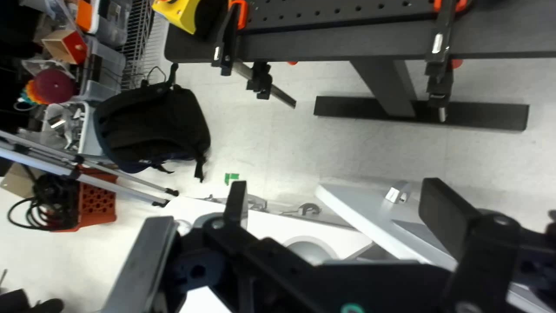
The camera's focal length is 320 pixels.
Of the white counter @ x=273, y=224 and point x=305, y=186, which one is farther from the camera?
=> point x=305, y=186
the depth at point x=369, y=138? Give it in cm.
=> around 111.6 cm
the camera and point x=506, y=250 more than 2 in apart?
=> yes
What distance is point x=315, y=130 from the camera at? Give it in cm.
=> around 120.4 cm
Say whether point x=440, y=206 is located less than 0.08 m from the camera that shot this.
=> no
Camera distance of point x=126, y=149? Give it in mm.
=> around 1292 mm
